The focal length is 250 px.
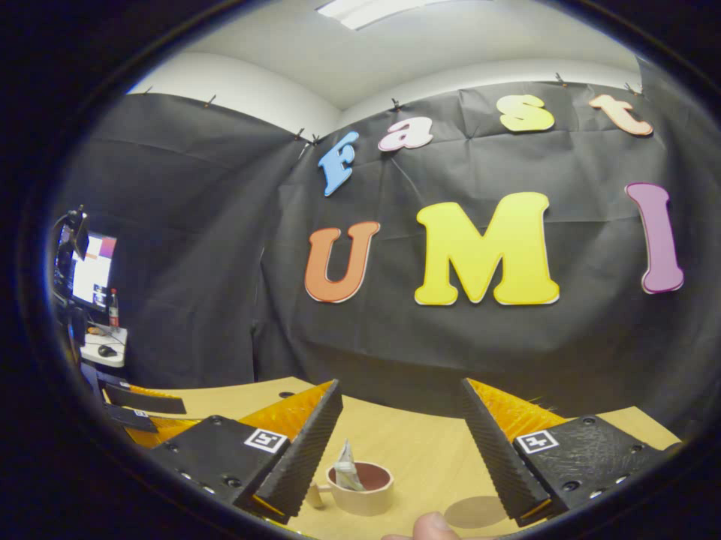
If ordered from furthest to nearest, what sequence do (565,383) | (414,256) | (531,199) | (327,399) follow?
1. (414,256)
2. (531,199)
3. (565,383)
4. (327,399)

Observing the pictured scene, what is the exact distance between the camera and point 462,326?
1.706 feet

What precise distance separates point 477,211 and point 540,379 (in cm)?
51.1

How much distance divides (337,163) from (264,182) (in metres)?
0.423

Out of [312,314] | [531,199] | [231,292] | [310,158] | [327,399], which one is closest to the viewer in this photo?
[327,399]

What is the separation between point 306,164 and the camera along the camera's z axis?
49.13 inches

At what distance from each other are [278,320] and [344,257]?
1.457 ft

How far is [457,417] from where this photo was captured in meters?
0.490

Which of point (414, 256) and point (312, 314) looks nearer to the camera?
point (414, 256)

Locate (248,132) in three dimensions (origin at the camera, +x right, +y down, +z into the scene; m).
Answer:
(-0.703, -0.894, 1.074)

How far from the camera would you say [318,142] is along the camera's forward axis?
1296 millimetres

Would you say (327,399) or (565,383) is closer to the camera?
(327,399)

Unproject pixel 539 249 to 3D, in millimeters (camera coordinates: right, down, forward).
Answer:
(404, -58, 438)

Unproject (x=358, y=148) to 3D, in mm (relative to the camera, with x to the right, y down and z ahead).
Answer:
(-34, -644, 1005)

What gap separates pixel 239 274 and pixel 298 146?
934 millimetres

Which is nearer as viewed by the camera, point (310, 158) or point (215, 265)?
point (215, 265)

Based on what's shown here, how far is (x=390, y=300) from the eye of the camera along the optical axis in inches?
26.51

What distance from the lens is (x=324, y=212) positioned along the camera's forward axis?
1.007 m

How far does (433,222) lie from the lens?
0.648 metres

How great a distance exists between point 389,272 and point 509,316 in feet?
1.207

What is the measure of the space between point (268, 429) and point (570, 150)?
87.3 cm

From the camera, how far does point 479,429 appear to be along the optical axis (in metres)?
0.085

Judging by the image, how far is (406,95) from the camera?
3.453 ft
